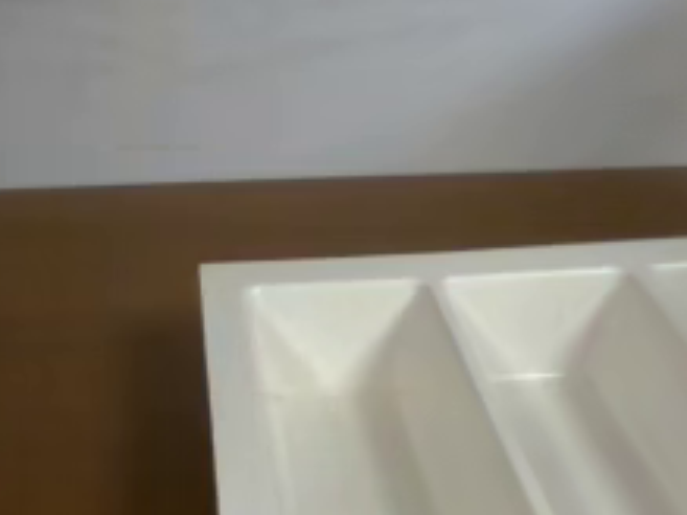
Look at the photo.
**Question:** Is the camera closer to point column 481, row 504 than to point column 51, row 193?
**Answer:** yes

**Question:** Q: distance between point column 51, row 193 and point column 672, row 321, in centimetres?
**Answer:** roughly 36.8 centimetres

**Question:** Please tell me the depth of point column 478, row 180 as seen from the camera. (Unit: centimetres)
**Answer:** roughly 63.2 centimetres

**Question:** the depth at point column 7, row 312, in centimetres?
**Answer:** roughly 48.1 centimetres

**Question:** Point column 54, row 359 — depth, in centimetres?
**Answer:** roughly 44.5 centimetres

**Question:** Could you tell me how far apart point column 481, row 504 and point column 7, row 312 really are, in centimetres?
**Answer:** roughly 25.7 centimetres

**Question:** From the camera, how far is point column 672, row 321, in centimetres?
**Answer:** roughly 39.6 centimetres

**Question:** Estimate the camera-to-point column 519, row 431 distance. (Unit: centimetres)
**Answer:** roughly 41.0 centimetres

